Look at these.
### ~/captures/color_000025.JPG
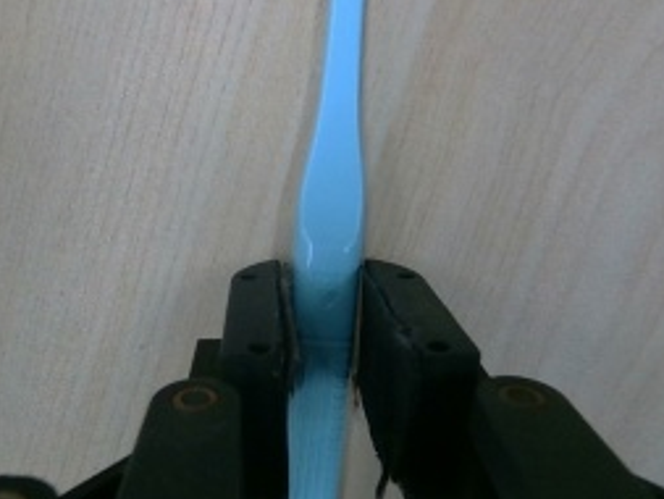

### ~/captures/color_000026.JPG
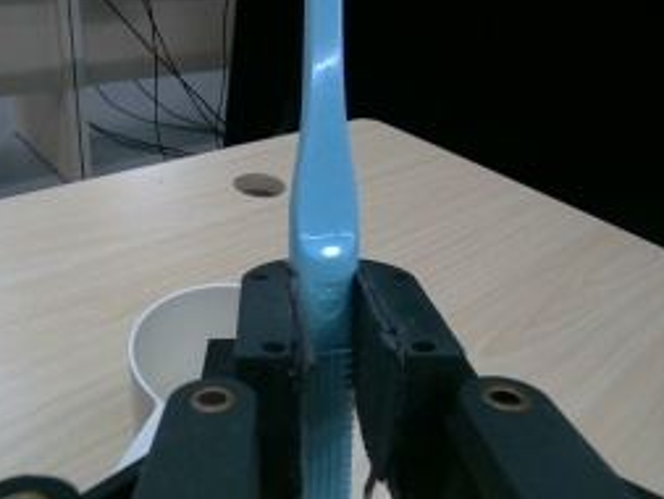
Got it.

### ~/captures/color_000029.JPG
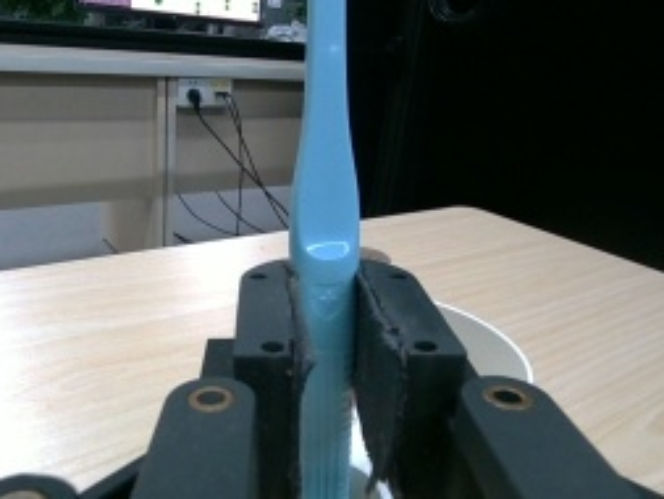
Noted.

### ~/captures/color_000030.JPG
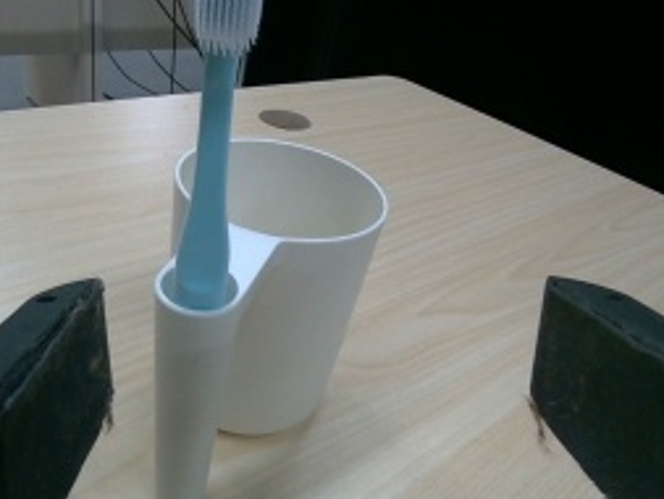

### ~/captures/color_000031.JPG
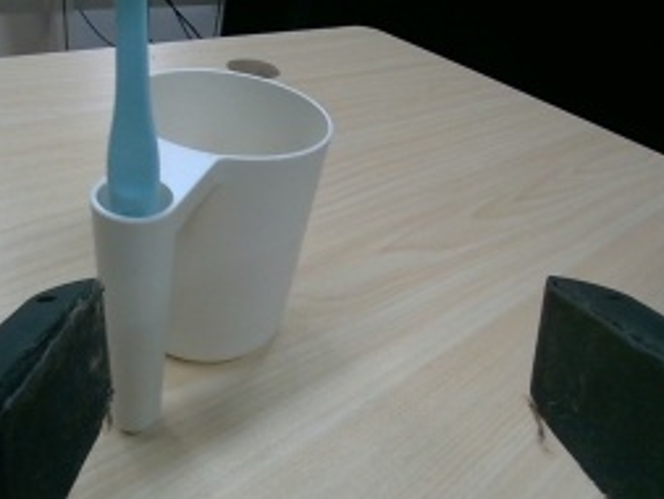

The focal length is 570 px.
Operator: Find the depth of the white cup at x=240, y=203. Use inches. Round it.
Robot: 7 inches
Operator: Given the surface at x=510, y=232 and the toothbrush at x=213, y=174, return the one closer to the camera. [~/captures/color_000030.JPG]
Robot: the toothbrush at x=213, y=174
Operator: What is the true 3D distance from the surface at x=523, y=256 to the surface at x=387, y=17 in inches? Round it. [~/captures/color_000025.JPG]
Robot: 2 inches
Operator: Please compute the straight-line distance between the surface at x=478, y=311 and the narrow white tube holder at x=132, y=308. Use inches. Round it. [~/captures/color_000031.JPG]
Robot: 8 inches
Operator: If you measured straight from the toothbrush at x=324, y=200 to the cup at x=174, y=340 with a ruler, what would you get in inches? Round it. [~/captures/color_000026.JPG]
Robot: 6 inches
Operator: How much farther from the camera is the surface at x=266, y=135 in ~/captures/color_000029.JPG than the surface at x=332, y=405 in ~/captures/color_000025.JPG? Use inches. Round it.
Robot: 66 inches
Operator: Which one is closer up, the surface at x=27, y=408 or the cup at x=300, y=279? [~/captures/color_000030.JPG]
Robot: the surface at x=27, y=408
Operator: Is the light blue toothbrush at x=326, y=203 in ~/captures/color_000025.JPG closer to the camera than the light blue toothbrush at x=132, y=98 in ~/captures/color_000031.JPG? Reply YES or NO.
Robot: YES
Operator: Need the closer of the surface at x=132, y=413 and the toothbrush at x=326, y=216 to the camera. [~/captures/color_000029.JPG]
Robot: the toothbrush at x=326, y=216
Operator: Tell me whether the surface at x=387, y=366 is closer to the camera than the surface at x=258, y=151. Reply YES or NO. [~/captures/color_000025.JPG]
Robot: YES
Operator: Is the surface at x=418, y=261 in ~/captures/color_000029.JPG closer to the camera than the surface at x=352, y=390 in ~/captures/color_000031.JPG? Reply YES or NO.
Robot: NO
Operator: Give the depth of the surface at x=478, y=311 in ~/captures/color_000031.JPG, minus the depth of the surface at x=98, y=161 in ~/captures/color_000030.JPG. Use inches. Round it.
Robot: -3 inches
